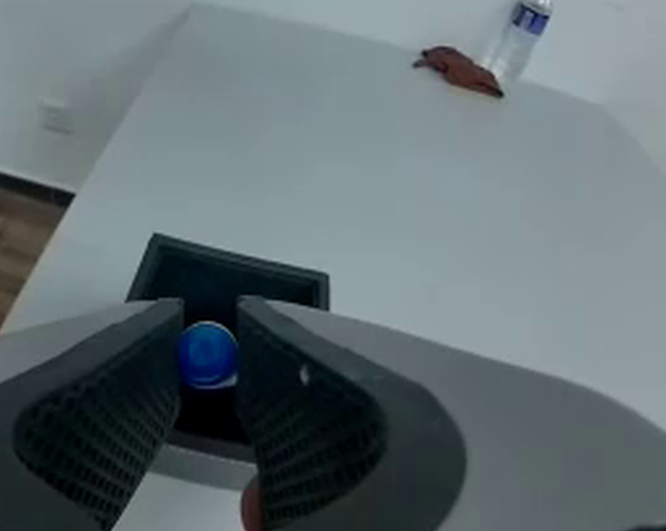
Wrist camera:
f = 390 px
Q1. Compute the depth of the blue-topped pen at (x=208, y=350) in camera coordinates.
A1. The blue-topped pen at (x=208, y=350) lies at roughly 114 millimeters from the camera.

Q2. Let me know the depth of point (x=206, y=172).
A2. Point (x=206, y=172) sits 328 millimeters from the camera.

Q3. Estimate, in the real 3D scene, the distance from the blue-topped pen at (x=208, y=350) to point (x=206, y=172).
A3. As the crow flies, the blue-topped pen at (x=208, y=350) to point (x=206, y=172) is 250 millimeters.

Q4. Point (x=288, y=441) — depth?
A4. The z-distance from the camera to point (x=288, y=441) is 103 millimeters.

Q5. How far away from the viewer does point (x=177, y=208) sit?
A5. From the lens, point (x=177, y=208) is about 295 millimeters away.

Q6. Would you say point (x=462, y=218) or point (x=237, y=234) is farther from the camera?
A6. Between point (x=462, y=218) and point (x=237, y=234), the one lying at greater depth is point (x=462, y=218).

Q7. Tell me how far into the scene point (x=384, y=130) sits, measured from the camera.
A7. From the viewpoint of this photo, point (x=384, y=130) is 477 millimeters away.

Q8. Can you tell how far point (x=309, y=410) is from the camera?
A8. The scene depth at point (x=309, y=410) is 94 millimeters.

